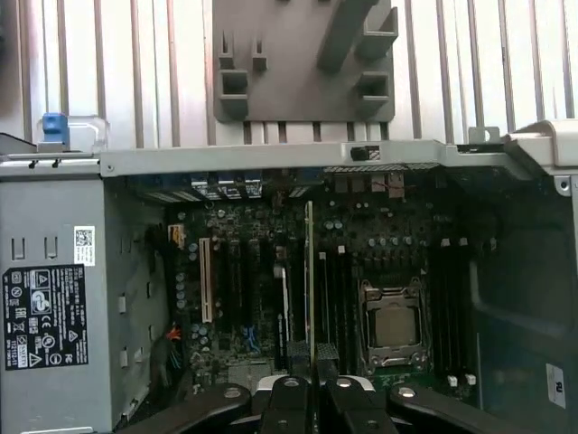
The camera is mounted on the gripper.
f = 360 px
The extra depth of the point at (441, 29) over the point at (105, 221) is 8 inches.
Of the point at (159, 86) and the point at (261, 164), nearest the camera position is the point at (261, 164).
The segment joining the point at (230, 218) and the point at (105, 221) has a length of 6 inches.
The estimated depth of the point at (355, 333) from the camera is 15 inches.
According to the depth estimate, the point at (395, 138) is 16 inches from the camera.
